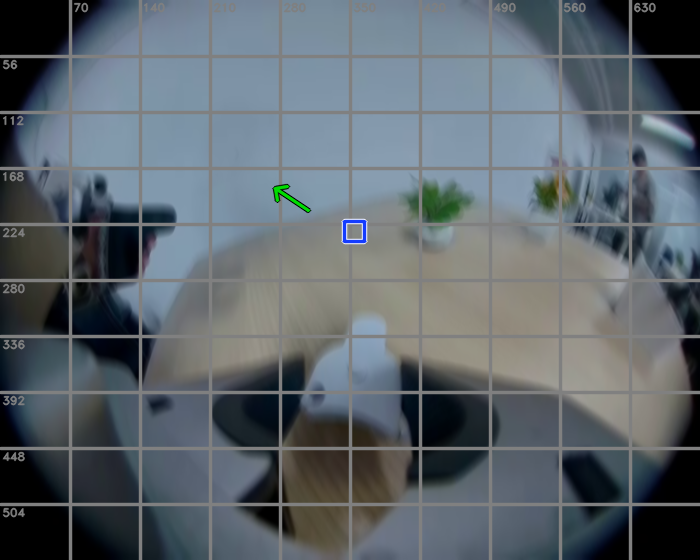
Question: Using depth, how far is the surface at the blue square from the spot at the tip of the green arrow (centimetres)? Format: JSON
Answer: {"answer_cm": 51.5}

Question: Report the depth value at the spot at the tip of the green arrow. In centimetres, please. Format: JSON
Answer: {"answer_cm": 63.0}

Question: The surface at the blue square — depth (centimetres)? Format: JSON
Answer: {"answer_cm": 35.2}

